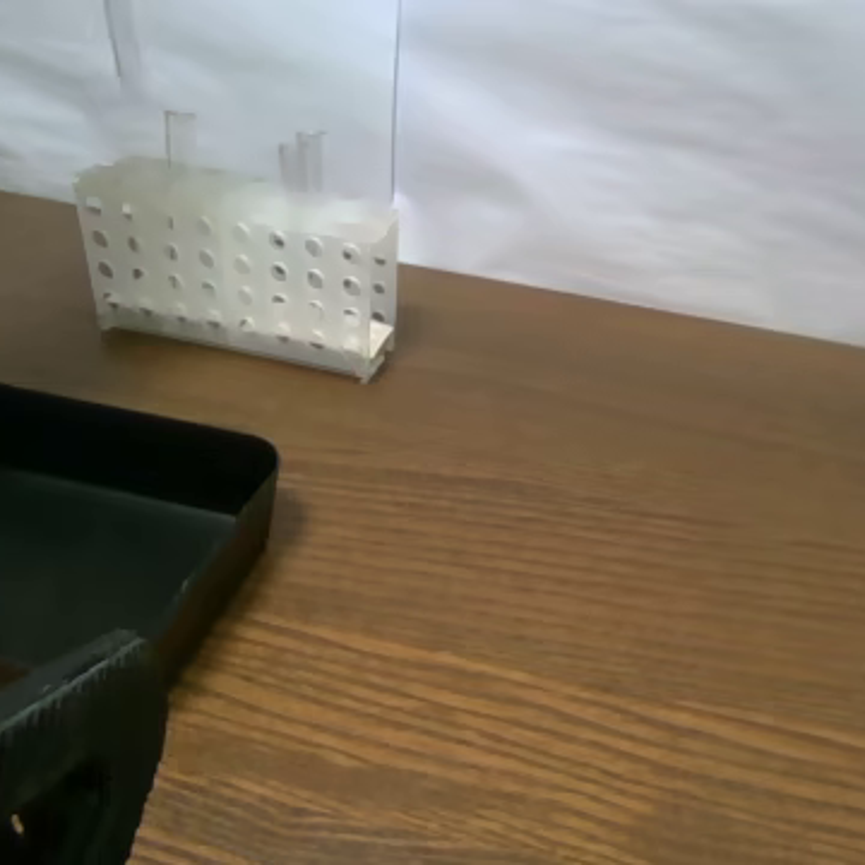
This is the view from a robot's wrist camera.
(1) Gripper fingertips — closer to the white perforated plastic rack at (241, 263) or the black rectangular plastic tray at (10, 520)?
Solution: black rectangular plastic tray
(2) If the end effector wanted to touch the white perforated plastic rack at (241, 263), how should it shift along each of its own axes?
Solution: left by 0.183 m, down by 0.053 m and forward by 0.380 m
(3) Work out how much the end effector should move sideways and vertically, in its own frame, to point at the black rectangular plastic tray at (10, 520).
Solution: left by 0.239 m and down by 0.122 m
